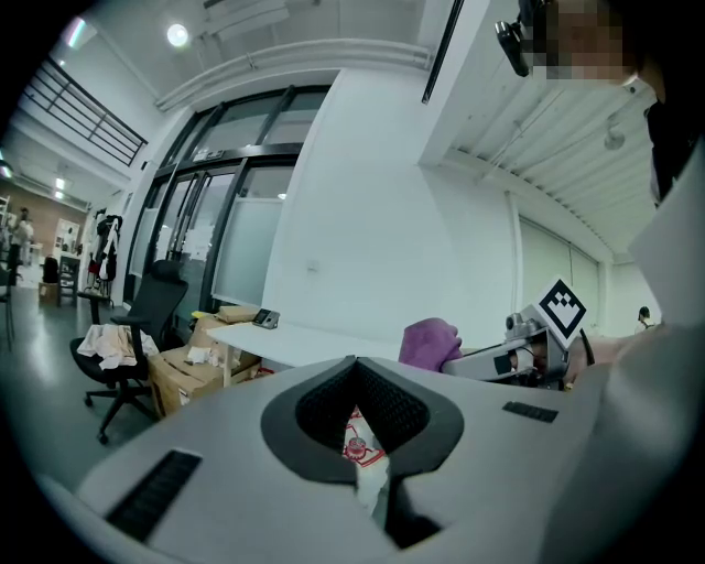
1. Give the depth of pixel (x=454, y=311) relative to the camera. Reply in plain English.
The camera is separated from pixel (x=454, y=311) by 1.27 metres.
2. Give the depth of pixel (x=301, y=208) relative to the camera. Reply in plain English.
The camera is separated from pixel (x=301, y=208) by 1.36 metres.
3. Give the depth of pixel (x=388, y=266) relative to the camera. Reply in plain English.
The camera is separated from pixel (x=388, y=266) by 1.31 metres.
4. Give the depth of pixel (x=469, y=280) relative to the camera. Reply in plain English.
The camera is separated from pixel (x=469, y=280) by 1.30 metres.
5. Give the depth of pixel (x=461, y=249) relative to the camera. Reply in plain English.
The camera is separated from pixel (x=461, y=249) by 1.32 metres.
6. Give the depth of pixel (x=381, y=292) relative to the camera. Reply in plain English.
The camera is separated from pixel (x=381, y=292) by 1.29 metres.
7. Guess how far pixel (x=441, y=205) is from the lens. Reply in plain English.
From the viewpoint of this photo, pixel (x=441, y=205) is 1.36 metres away.
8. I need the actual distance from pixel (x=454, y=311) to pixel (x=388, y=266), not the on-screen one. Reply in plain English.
From pixel (x=454, y=311) to pixel (x=388, y=266) it is 0.69 metres.
